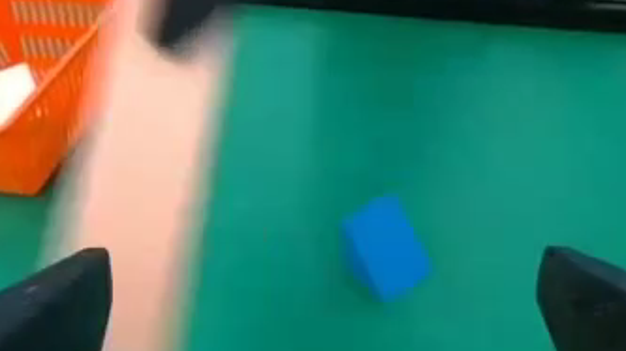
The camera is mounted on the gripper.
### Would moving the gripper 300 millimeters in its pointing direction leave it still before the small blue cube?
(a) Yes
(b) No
(b) No

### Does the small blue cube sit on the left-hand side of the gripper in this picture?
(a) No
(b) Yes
(a) No

